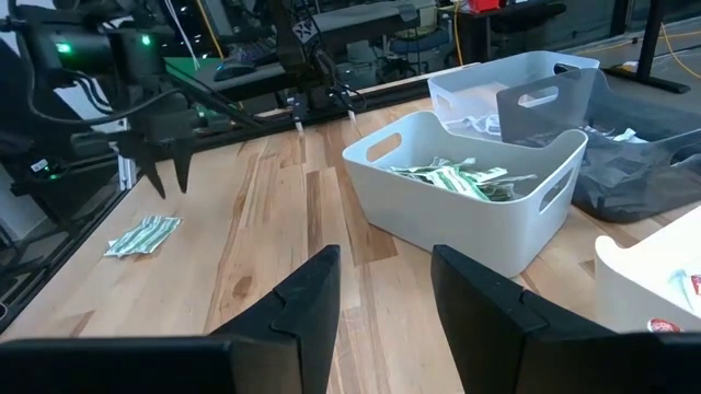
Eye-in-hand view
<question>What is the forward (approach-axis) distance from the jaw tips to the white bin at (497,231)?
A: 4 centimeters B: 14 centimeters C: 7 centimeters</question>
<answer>B</answer>
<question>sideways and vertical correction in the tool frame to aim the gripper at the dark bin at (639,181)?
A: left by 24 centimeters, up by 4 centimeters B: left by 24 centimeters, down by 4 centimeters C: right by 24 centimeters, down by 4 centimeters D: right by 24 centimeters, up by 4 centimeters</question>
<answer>C</answer>
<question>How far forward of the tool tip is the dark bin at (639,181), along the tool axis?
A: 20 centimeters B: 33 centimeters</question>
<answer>A</answer>
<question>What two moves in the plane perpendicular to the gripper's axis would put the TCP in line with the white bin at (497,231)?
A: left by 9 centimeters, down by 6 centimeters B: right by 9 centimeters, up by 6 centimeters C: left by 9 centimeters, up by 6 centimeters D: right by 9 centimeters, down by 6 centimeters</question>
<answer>D</answer>
